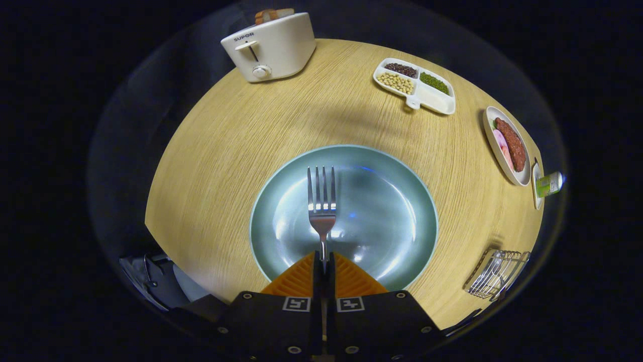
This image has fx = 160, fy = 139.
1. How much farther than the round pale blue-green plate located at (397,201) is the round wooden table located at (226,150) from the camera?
0.051 m farther.
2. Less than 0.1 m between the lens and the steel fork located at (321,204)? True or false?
false
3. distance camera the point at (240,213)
Roughly 0.213 m.
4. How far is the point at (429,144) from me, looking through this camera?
Somewhere near 0.209 m.
